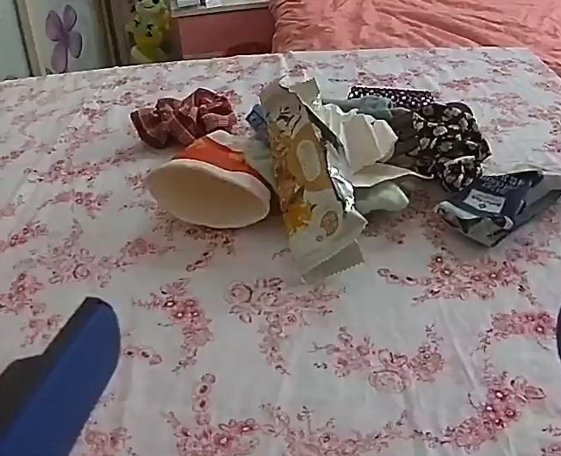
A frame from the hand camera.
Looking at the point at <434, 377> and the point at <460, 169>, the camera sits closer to the point at <434, 377>.
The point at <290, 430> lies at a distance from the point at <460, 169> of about 22.3 centimetres.
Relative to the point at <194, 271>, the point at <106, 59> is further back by 211.2 centimetres.
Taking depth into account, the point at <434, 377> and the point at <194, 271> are 16.7 centimetres apart.
